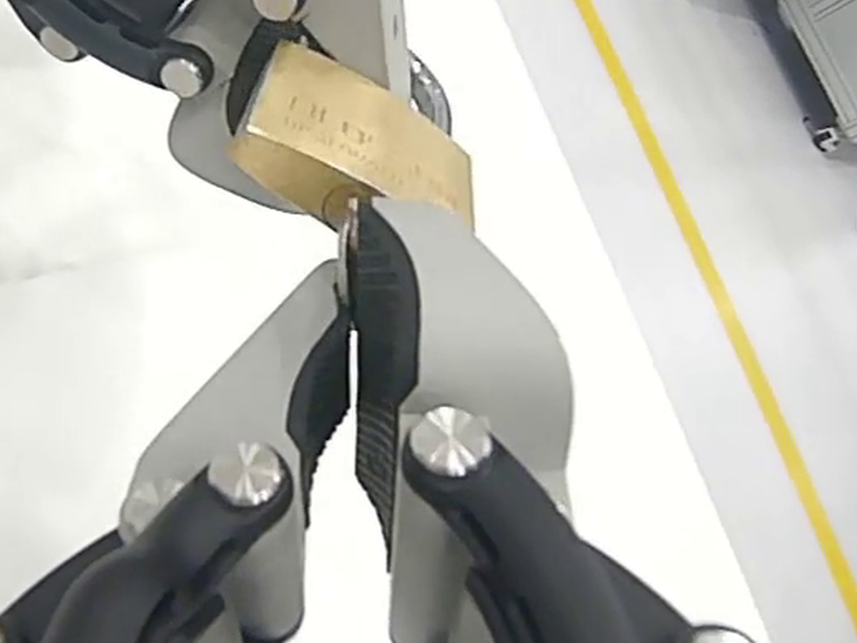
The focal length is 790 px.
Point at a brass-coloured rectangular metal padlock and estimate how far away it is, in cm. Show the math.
Pixel: (323, 132)
Opposite edges: (330, 222), (395, 93)
Span in pixels = sqrt((395 - 330)^2 + (222 - 93)^2) = 144 px
Physical span: about 2.8 cm
Depth = focal length * physical span / span in pixels = 790 * 2.8 / 144 = 15.4 cm
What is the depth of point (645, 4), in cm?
246.2
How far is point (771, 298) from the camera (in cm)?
217.7
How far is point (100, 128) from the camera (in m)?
0.307
